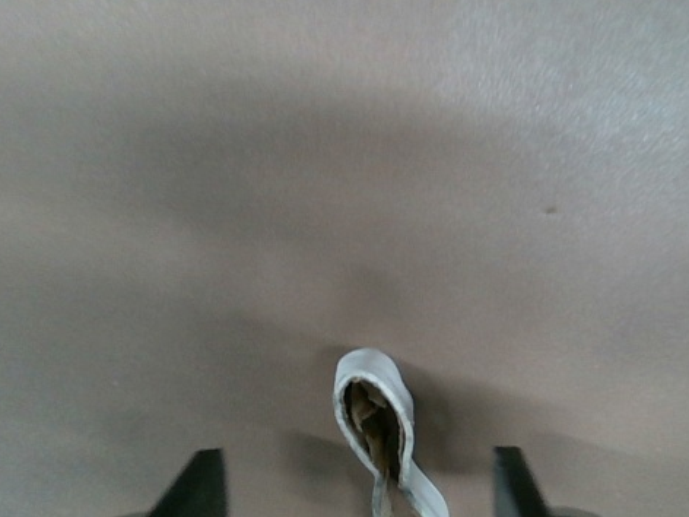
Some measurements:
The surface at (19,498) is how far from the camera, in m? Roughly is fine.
0.19 meters
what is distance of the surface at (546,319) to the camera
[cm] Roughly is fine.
15 centimeters
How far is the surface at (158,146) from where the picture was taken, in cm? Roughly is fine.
16 centimeters
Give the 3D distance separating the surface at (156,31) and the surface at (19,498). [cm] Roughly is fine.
16 centimeters
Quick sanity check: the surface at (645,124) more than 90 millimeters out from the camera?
yep
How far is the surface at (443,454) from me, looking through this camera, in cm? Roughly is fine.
17 centimeters
